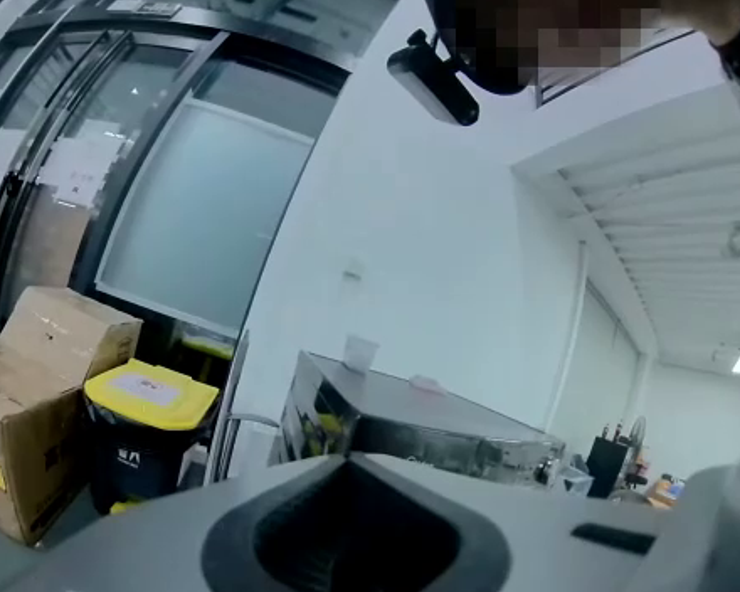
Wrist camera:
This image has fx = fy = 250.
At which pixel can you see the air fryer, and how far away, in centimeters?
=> not in the image
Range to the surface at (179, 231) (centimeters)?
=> approximately 106.6 cm
